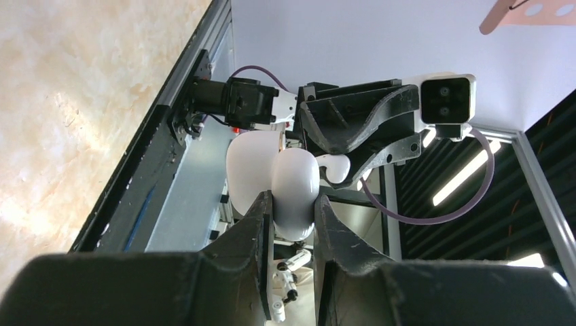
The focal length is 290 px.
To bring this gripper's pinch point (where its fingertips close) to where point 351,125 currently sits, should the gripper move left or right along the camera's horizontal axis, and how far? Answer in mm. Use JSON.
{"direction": "right", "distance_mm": 44}

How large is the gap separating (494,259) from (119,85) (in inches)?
126.94

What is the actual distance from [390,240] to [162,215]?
3.904 meters

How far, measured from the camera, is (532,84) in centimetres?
79.8

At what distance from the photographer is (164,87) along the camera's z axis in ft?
1.466

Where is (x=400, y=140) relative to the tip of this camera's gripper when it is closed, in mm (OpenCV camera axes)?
(92, -39, 101)

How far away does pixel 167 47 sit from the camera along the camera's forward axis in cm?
43.3

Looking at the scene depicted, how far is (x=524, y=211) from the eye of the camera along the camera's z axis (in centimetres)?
237.5

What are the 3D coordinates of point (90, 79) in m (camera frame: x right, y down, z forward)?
(-0.196, -0.080, 0.280)

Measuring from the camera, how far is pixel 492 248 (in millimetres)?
2629

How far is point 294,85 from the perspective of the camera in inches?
35.95

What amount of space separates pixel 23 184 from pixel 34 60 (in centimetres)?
9.6

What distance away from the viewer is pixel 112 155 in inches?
13.23

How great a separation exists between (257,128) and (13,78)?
36.6cm

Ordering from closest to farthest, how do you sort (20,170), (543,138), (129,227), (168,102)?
1. (20,170)
2. (129,227)
3. (168,102)
4. (543,138)

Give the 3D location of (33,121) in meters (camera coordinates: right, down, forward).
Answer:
(-0.202, -0.033, 0.226)

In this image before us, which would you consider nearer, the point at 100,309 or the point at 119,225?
the point at 100,309

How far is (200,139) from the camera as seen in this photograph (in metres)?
0.633

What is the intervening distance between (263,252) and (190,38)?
0.511 meters

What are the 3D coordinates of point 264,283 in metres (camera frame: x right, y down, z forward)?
(-0.010, 0.045, 0.109)

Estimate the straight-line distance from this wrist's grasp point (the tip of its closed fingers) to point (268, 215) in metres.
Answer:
0.033

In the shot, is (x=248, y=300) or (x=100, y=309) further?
(x=248, y=300)

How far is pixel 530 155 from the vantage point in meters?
0.876

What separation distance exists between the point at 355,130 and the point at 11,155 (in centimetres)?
25.2

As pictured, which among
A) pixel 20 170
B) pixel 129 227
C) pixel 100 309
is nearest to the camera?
pixel 100 309

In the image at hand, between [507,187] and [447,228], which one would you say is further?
[447,228]

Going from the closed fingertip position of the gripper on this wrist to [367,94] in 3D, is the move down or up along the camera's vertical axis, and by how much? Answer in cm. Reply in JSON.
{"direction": "up", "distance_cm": 7.7}
